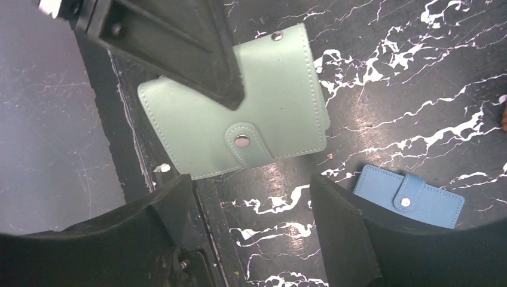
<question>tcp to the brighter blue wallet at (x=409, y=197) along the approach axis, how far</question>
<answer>Roughly 52 millimetres</answer>
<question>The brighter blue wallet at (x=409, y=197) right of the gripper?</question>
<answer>Yep</answer>
